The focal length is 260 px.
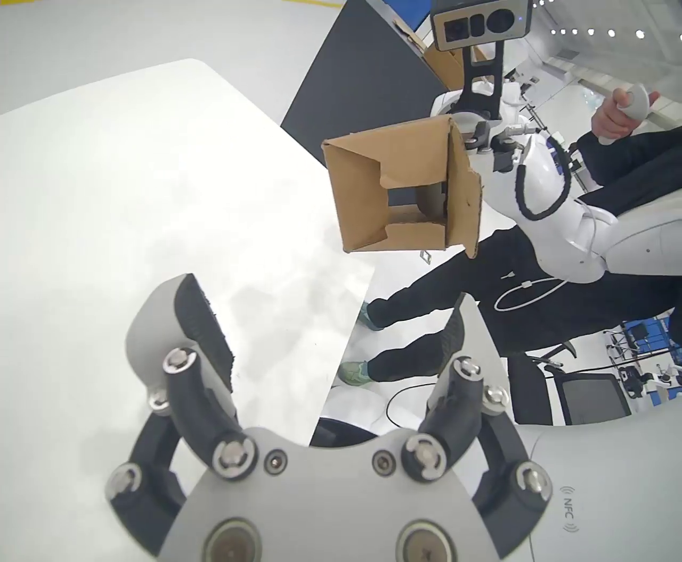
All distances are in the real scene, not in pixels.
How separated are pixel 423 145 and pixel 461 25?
0.117 metres

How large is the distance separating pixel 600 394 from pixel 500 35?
1929mm

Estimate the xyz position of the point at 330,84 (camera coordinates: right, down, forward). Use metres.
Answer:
(-0.006, -0.730, 0.908)

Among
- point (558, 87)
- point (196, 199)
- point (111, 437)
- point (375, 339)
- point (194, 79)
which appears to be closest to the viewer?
point (111, 437)

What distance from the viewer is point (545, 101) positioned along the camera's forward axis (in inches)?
167.93

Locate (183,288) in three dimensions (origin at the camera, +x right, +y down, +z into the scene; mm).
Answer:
(-53, 2, 89)

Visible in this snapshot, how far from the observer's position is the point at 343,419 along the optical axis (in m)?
0.780

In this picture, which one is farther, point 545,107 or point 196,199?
point 545,107

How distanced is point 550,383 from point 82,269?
7.299ft

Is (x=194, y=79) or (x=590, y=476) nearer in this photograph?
(x=590, y=476)

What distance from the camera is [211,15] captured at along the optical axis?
1.702 metres

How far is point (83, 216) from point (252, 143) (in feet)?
1.081

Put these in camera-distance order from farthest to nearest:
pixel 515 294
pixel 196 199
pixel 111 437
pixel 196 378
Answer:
pixel 515 294
pixel 196 199
pixel 111 437
pixel 196 378

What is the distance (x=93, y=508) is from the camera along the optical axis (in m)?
0.212

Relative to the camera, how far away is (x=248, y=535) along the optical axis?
0.047 meters

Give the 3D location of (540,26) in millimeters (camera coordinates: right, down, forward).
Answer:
(4168, -5157, 4439)

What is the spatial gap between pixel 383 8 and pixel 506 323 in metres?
1.123

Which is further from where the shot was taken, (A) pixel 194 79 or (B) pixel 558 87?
(B) pixel 558 87

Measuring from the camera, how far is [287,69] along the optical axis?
1.975 metres

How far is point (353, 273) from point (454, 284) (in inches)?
20.25

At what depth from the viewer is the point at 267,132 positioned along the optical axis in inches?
21.69

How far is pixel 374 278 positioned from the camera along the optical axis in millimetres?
1585

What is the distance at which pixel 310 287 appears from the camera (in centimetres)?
45.2
